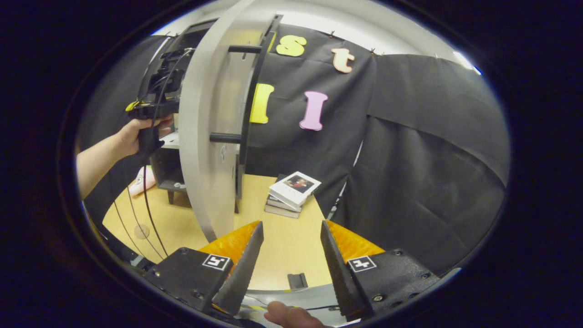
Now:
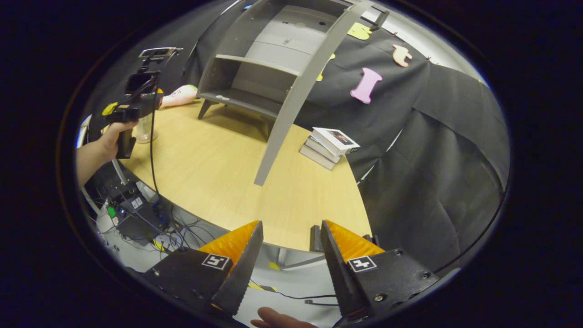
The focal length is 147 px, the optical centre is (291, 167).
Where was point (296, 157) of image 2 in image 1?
[264, 216]
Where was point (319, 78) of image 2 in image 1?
[265, 120]
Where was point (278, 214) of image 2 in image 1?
[261, 273]
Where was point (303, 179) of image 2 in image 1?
[273, 239]
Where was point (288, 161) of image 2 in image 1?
hidden
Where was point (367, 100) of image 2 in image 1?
[318, 127]
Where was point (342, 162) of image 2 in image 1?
[308, 203]
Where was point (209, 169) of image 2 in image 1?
hidden
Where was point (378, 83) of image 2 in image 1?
[325, 103]
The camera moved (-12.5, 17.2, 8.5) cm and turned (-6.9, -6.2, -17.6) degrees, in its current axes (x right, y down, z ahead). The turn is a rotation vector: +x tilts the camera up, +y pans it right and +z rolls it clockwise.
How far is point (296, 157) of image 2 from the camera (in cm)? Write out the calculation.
Same point in image 1: (264, 216)
Lens distortion: too large to triangulate
Depth ≈ 52.1 cm
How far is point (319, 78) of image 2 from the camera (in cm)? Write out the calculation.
Same point in image 1: (265, 120)
Lens distortion: too large to triangulate
Depth ≈ 74.8 cm
